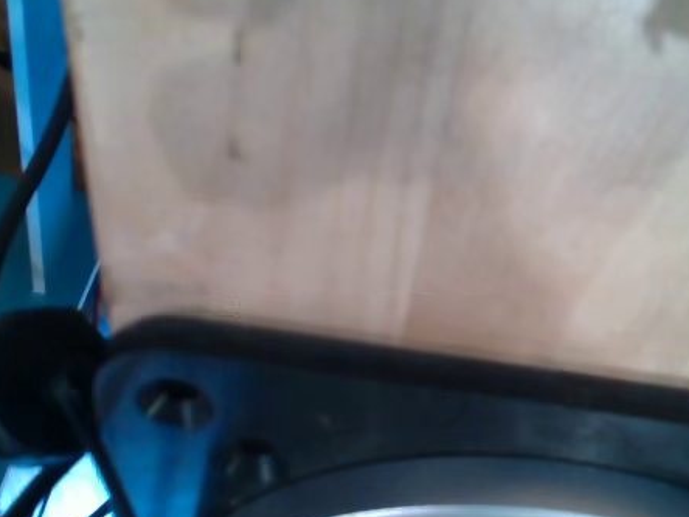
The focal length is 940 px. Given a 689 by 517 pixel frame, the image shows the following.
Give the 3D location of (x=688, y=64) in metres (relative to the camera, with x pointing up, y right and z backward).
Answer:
(0.020, 0.035, -0.099)

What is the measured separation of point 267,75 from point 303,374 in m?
0.045

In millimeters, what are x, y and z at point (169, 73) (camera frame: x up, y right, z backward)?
(20, -19, -105)

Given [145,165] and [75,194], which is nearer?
[145,165]

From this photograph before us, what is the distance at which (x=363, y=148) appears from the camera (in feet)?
0.360

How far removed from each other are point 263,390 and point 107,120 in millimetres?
45

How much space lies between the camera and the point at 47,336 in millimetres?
145

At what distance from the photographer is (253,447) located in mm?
142

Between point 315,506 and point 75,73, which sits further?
point 315,506

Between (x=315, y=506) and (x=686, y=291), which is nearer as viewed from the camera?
(x=686, y=291)

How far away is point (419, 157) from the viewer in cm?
11.0

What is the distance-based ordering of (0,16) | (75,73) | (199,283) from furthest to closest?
(0,16) > (199,283) > (75,73)

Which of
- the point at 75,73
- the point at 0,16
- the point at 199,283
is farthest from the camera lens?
the point at 0,16

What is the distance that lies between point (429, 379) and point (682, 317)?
3.4cm

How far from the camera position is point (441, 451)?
0.452ft

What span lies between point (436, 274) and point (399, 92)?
28mm

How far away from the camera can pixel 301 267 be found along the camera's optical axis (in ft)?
0.405

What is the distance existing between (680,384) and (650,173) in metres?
0.037

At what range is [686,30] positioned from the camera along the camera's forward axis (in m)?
0.096

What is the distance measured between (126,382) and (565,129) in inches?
2.78

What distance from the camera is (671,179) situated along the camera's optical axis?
0.357 feet

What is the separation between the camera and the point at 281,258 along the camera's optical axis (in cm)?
12.3

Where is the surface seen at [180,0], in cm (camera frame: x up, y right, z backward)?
(2.7, -1.7, -9.9)
